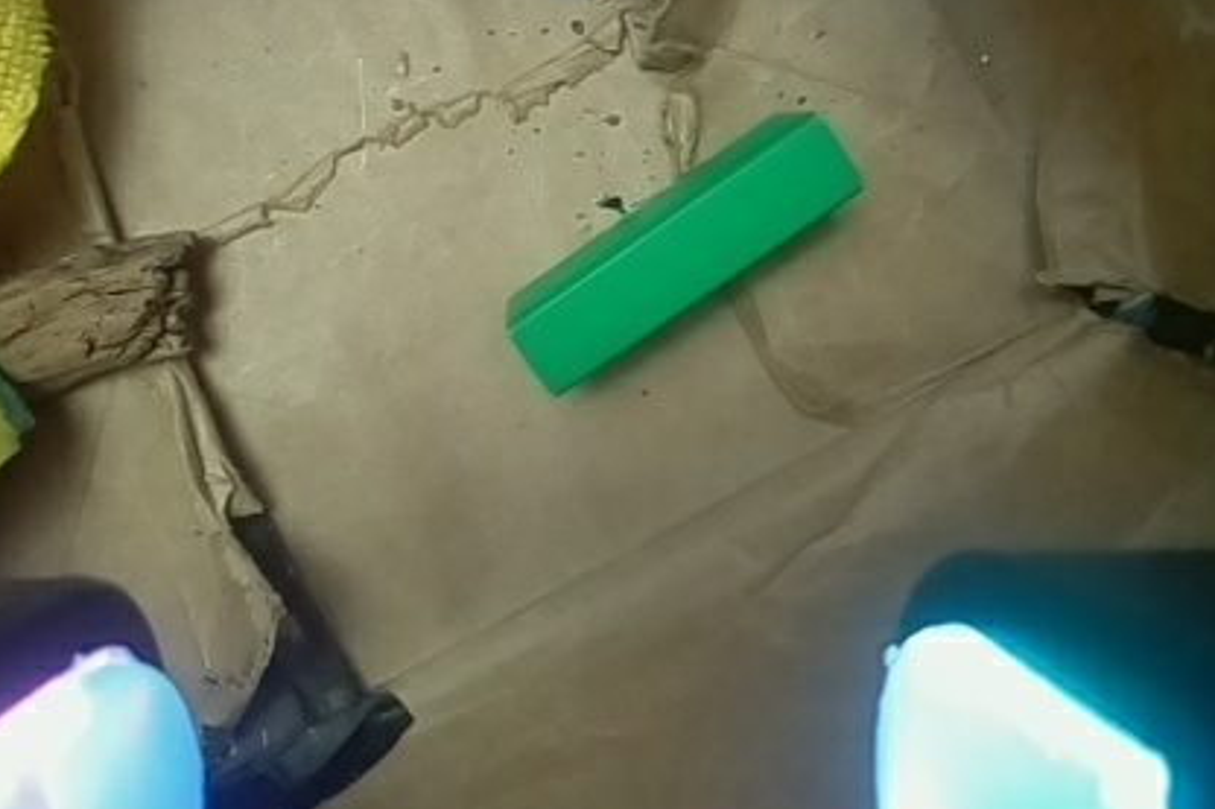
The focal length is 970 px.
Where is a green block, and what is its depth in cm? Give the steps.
Position in the image: (787, 173)
Edges: (524, 352), (836, 141)
Span in pixels = √((836 − 524)² + (352 − 141)²) = 377 px
Physical span ≈ 6.0 cm
Depth = focal length × physical span ÷ span in pixels = 970 × 6.0 ÷ 377 = 15.4 cm
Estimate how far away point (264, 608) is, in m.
0.16
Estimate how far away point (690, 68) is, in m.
0.18
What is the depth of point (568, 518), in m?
0.19
